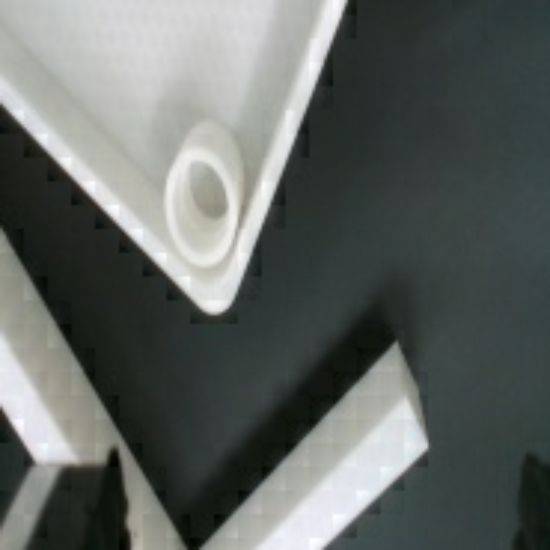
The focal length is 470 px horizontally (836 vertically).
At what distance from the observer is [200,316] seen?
0.258 metres

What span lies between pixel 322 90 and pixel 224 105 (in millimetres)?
48

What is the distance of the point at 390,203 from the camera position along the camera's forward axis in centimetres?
23.3

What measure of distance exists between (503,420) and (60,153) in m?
0.239

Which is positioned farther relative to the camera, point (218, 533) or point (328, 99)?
point (218, 533)

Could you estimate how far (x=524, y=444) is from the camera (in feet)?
0.853

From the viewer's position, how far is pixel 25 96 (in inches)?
8.50

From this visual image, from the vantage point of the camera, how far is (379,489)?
24.0cm

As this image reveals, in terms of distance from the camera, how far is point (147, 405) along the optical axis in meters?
0.275

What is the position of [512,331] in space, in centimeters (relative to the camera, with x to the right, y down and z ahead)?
(12.5, 1.7, 24.4)

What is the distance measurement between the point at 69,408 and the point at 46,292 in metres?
0.039

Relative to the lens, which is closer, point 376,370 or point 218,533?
point 376,370

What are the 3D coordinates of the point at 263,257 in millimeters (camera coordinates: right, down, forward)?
(-6, -5, 246)

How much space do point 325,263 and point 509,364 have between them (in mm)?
104

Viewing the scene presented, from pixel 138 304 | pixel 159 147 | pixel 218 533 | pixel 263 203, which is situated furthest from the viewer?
pixel 218 533

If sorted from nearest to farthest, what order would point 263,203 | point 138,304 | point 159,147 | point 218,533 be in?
point 263,203 < point 159,147 < point 138,304 < point 218,533

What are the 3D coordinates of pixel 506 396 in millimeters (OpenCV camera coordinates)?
(126, 37, 253)

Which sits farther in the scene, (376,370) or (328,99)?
(376,370)

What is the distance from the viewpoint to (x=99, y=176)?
0.219 m

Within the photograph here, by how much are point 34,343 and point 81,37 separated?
9.2 centimetres

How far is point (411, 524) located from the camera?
0.917ft

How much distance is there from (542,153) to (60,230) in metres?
0.244

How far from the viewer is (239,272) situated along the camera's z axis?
0.720 ft
